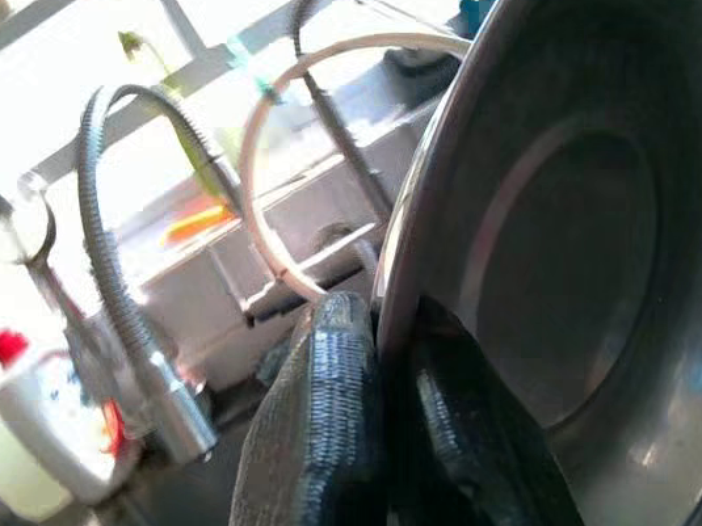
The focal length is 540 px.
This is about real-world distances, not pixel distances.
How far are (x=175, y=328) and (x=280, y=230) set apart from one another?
0.14m

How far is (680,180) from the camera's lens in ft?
0.51

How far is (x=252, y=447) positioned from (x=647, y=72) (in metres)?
0.13

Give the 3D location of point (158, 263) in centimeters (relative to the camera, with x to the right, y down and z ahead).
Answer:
(-18.2, 0.0, 48.7)

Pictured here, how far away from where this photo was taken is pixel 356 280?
42.3 centimetres

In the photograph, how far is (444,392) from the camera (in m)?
0.07

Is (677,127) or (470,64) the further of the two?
(677,127)

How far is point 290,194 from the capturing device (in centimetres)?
45.7

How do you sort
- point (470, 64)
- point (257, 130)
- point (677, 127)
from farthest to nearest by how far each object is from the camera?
point (257, 130) → point (677, 127) → point (470, 64)

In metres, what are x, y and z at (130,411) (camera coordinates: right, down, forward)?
(-0.206, 0.138, 0.479)

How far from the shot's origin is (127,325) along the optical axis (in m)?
0.25

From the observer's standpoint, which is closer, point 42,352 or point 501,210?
point 501,210

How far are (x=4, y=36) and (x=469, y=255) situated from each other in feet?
1.59

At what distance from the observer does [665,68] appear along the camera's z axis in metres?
0.14

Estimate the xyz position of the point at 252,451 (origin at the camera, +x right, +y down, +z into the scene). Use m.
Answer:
(-0.012, 0.023, 0.063)

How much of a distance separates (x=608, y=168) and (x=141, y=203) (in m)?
0.48

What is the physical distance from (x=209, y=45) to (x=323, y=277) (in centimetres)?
22.6

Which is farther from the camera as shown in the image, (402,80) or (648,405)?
(402,80)

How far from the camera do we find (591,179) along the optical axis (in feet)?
0.46

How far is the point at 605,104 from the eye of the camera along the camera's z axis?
0.13 m

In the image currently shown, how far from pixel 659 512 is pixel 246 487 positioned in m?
0.15

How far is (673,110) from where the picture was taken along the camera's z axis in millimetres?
144

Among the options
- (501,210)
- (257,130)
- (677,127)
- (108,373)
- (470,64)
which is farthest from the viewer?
(108,373)
